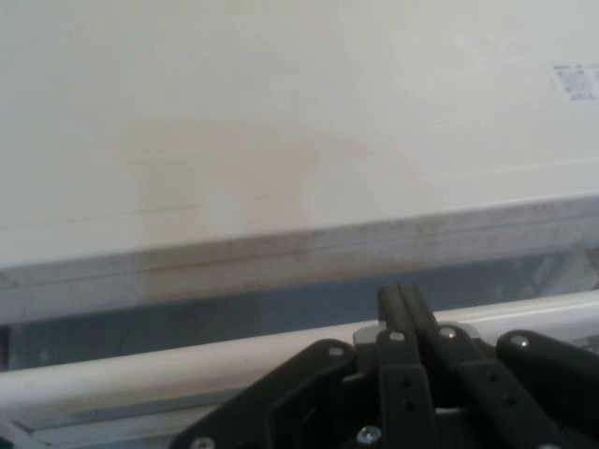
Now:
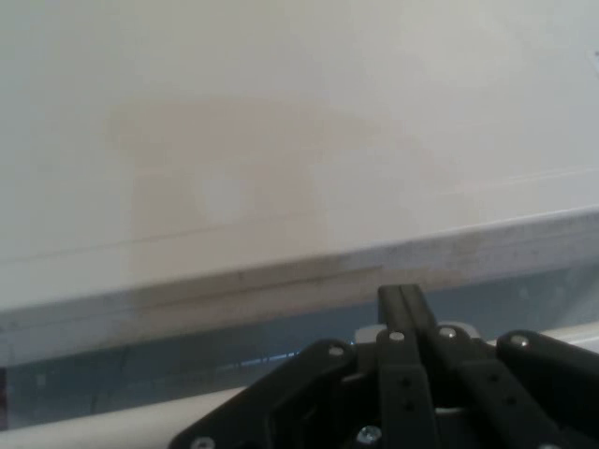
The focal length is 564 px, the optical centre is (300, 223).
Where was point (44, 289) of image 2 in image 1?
[57, 249]
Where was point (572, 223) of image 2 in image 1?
[522, 212]
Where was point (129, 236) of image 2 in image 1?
[133, 207]
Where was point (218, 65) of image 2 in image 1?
[218, 65]
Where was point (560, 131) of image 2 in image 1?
[516, 133]
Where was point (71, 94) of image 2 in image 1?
[87, 85]
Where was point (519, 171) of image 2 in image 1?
[478, 166]
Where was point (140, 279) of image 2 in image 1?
[141, 243]
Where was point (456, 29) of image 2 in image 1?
[431, 42]
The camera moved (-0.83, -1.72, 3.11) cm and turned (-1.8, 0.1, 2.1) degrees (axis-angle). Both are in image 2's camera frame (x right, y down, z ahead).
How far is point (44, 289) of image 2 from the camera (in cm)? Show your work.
Same point in image 1: (57, 249)
Lens distortion: small
Without the rotation = (57, 249) rotated by (1.8, -0.1, -2.1) degrees = (57, 240)
Disparity in y = 240 - 289 = -49 px
Pixels from centre = 240 - 223 = 17 px
Depth = (focal length * move down - pixels from centre * move ahead) / disparity = (564 * (-1.72) - 17 * 3.11) / (-49) = (-970.08 - 52.87) / (-49) = -1022.95 / (-49) = 20.9 cm
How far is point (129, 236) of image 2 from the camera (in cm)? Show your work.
Same point in image 1: (133, 207)
Lens distortion: small
Without the rotation = (133, 207) rotated by (1.8, -0.1, -2.1) degrees = (131, 195)
Disparity in y = 195 - 236 = -41 px
Pixels from centre = 195 - 223 = -28 px
Depth = (focal length * move down - pixels from centre * move ahead) / disparity = (564 * (-1.72) - (-28) * 3.11) / (-41) = (-970.08 - (-87.08)) / (-41) = -883 / (-41) = 21.5 cm
